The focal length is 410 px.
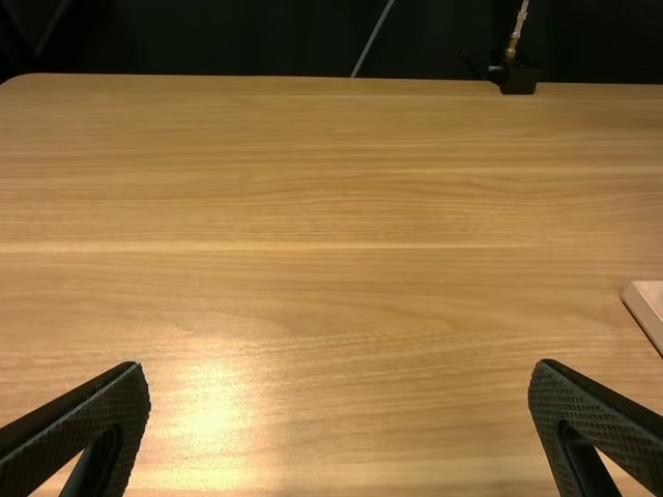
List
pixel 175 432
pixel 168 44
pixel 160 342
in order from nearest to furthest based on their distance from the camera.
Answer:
pixel 175 432
pixel 160 342
pixel 168 44

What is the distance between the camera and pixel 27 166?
1.255 ft

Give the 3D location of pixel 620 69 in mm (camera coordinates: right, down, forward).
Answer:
(463, -287, 652)

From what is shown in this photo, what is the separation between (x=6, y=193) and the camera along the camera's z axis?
350 mm

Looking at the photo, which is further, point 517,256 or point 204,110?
point 204,110

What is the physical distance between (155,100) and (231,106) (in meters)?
0.096

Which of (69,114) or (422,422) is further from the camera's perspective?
(69,114)

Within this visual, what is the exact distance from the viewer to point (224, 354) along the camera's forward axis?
24.0cm

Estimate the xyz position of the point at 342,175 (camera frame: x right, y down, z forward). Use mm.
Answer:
(7, -68, 386)

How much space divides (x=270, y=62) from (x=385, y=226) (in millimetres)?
392

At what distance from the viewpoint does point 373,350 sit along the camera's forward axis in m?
0.245

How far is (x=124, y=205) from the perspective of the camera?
34.3 cm

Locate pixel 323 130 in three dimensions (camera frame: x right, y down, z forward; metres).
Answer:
(-0.013, -0.129, 0.452)

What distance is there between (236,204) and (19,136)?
27.3 centimetres

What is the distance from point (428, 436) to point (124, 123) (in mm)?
442

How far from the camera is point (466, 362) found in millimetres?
241

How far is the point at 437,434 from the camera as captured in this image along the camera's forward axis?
0.209m

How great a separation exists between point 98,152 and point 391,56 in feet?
1.397

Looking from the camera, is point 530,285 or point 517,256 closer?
point 530,285

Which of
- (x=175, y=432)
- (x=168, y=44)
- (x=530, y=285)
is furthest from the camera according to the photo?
(x=168, y=44)

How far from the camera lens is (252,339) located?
0.815 feet

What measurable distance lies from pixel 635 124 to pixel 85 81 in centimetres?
71.0

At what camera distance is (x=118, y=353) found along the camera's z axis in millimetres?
238
